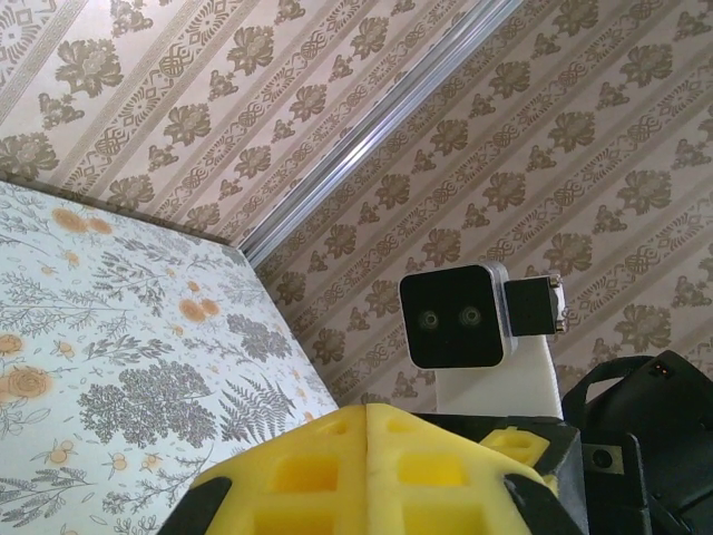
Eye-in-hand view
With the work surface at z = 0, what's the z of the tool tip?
29.0 cm

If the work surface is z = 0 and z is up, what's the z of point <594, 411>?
32.1 cm

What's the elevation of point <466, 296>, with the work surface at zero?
31.7 cm

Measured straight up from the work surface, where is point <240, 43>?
28.8 cm

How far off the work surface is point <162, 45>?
22.4 cm

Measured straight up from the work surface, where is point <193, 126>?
15.8 cm

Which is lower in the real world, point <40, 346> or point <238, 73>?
point <40, 346>

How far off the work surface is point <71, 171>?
2.3 cm

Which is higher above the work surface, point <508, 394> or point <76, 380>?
point <508, 394>

